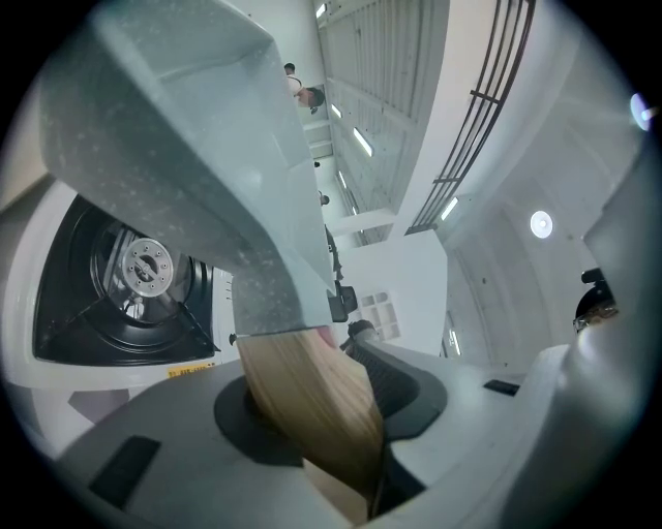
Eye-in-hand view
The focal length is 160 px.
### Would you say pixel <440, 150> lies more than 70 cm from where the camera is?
Yes

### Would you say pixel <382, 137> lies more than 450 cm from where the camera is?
No

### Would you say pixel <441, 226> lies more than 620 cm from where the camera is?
No

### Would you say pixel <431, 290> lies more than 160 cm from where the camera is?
Yes

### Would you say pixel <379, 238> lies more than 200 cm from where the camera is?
Yes

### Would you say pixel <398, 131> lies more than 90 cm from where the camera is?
Yes

